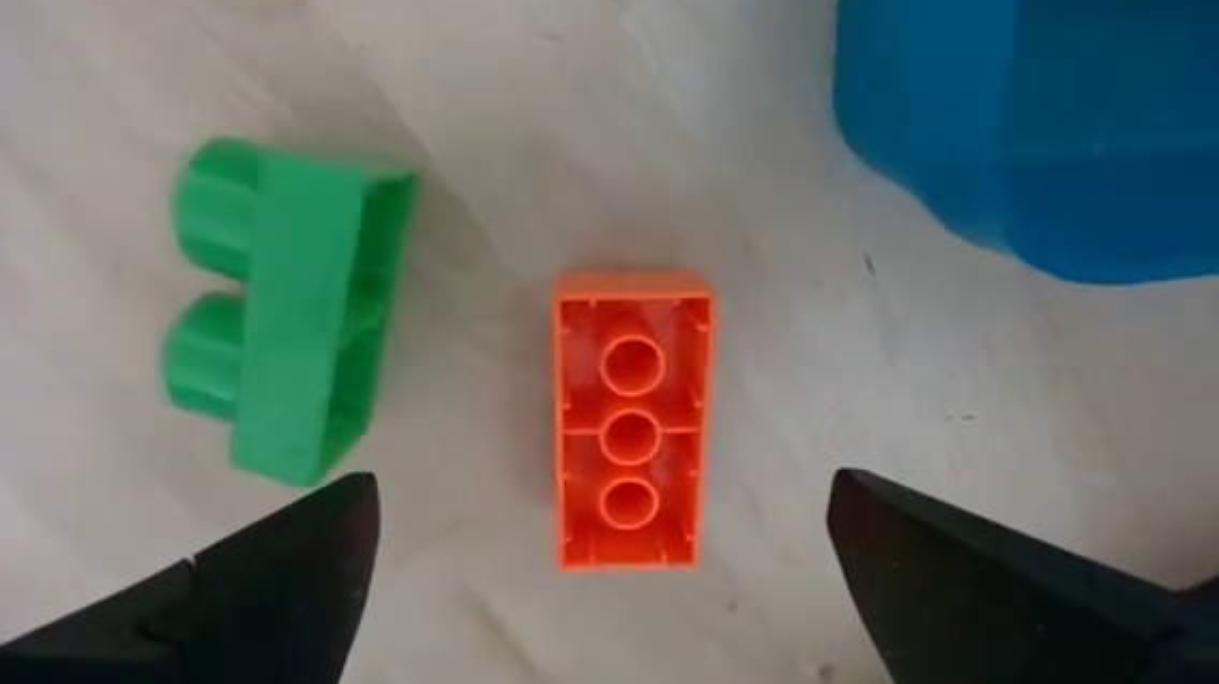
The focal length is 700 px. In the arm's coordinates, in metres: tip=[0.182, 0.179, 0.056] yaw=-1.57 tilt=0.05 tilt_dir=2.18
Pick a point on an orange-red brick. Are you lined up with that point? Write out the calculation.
Orange-red brick: at (629, 425)
Where the gripper would land: (592, 387)
Error right in the image ~ 0.009 m
Error up in the image ~ -0.009 m
Image right, in the arm's axes = (cos(yaw), sin(yaw)) = (cos(-1.57), sin(-1.57)) = (0.001, -1.000)
Image up, in the arm's axes = (-sin(yaw), cos(yaw)) = (1.000, 0.001)
Move = error right * image right + error up * image up = 0.009 * (0.001, -1.000) + (-0.009) * (1.000, 0.001) = (-0.009, -0.009) m
Target = tip + move = (0.182, 0.179) + (-0.009, -0.009) = (0.173, 0.170) m
Length of the move = sqrt((-0.009)**2 + (-0.009)**2) = 0.013 m
Lined up (within 0.02 m)? 0.013 < 0.02, so yes
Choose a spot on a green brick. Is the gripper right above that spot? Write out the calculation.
Green brick: at (286, 311)
Where the gripper would land: (592, 387)
Error right in the image ~ -0.059 m
Error up in the image ~ 0.021 m
Image right, in the arm's axes = (cos(yaw), sin(yaw)) = (cos(-1.57), sin(-1.57)) = (0.001, -1.000)
Image up, in the arm's axes = (-sin(yaw), cos(yaw)) = (1.000, 0.001)
Move = error right * image right + error up * image up = -0.059 * (0.001, -1.000) + 0.021 * (1.000, 0.001) = (0.021, 0.059) m
Target = tip + move = (0.182, 0.179) + (0.021, 0.059) = (0.203, 0.238) m
Length of the move = sqrt(0.021**2 + 0.059**2) = 0.063 m
Lined up (within 0.02 m)? 0.063 >= 0.02, so no
